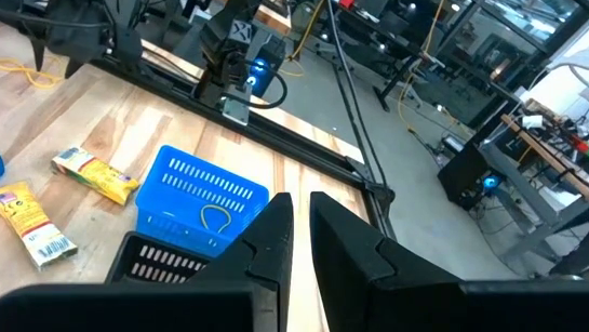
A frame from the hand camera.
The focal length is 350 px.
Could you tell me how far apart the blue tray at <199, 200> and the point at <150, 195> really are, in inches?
2.7 in
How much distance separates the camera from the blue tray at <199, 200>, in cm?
47.2 cm
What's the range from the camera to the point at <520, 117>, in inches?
135.2 in
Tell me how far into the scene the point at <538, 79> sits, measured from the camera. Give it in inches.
140.6 in
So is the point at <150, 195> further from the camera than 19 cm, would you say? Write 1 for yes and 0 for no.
1
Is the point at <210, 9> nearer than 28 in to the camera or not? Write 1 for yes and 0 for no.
0
